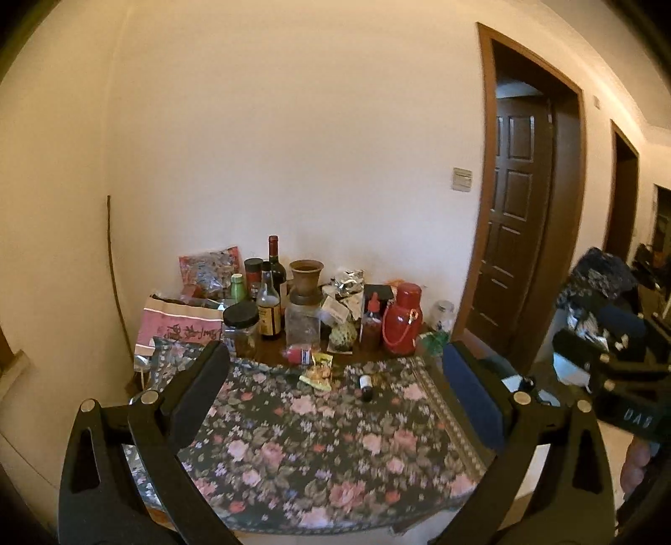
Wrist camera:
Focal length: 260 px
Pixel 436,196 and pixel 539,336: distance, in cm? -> ~133 centimetres
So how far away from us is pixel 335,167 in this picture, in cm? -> ~80 centimetres
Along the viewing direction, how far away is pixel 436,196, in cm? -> ~87 centimetres
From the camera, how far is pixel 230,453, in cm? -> ~36 centimetres
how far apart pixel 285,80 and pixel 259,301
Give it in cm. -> ~71 centimetres
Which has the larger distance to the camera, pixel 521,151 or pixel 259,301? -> Pixel 521,151
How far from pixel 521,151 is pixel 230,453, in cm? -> ~207 centimetres
